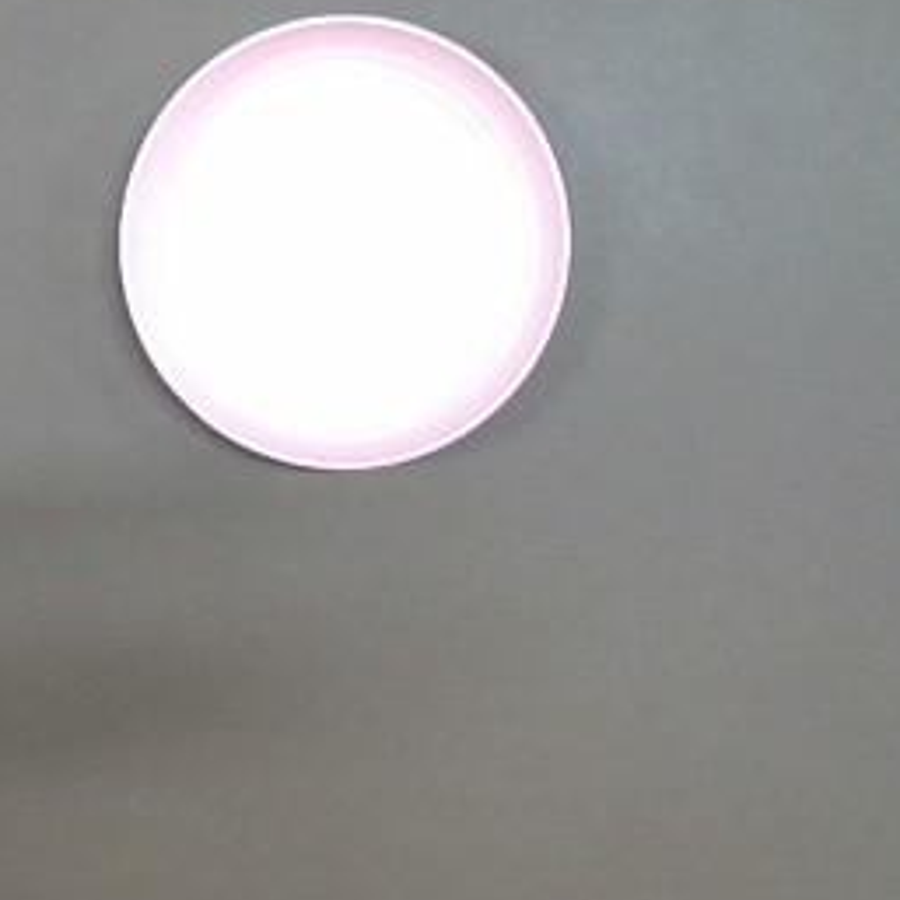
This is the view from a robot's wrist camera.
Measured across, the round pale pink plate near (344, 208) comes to 19cm.
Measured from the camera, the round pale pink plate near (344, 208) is 60cm away.
